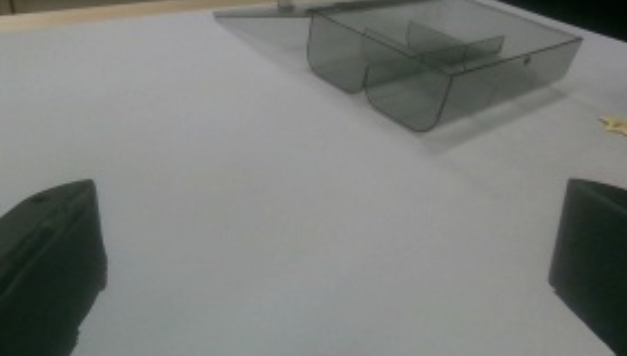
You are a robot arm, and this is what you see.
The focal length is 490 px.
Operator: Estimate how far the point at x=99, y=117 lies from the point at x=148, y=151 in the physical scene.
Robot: About 4.5cm, straight-line.
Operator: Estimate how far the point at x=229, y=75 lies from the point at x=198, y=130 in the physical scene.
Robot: About 8.2cm, straight-line.
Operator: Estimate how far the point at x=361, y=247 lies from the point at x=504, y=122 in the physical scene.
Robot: About 18.7cm, straight-line.
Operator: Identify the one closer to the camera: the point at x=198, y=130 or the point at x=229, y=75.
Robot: The point at x=198, y=130.
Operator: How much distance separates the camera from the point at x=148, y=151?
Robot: Maybe 25.2cm.
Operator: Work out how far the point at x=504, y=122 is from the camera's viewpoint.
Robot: Roughly 35.0cm.
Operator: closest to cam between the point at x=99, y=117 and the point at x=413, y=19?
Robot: The point at x=99, y=117.
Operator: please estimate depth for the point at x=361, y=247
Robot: 21.8cm or so.
